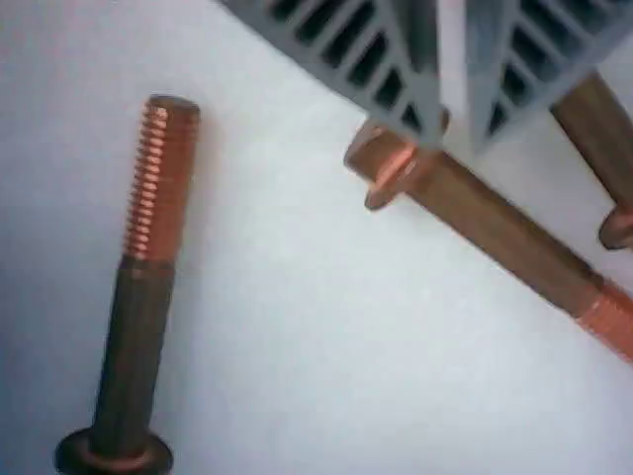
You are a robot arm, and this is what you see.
Range to the point at <582, 438>? [centimetres]
=> 15.0 cm
The point at <230, 444> is how far from the camera? [centimetres]
=> 15.8 cm
What distance is there between the point at <338, 391> and the point at <582, 438>? [centimetres]
=> 8.3 cm
Let me check the distance from the point at <236, 454> to the point at <557, 419>. [centimetres]
=> 11.1 cm
What's the camera depth reading for the point at <533, 423>? [centimetres]
=> 15.2 cm
How far off is the point at <557, 419> from whoever took this picture? [centimetres]
=> 15.2 cm
depth of the point at <236, 454>
[centimetres]
=> 15.7 cm
Straight-line distance, the point at <230, 444> to the point at <533, 423>? [centimetres]
=> 10.4 cm
